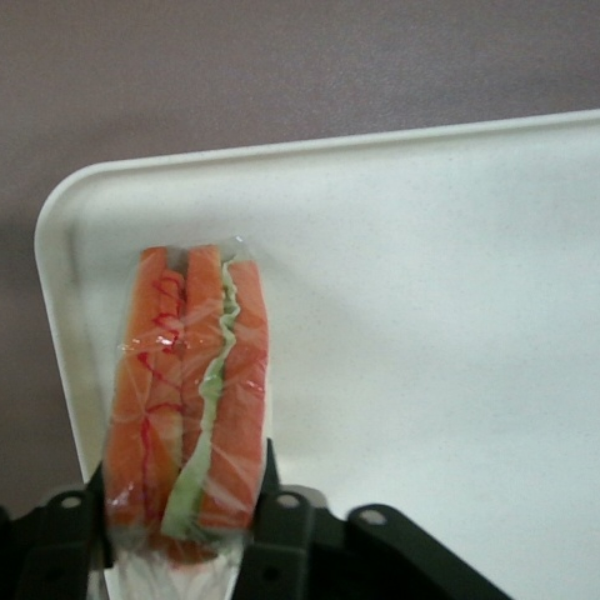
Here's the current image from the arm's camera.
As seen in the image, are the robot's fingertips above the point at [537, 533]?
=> yes
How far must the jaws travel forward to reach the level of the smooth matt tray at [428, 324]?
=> 4.8 cm
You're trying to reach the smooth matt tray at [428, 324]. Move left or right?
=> right
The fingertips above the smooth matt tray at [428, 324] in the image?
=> no
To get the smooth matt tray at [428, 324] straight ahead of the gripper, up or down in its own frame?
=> up
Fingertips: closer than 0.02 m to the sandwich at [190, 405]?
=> no
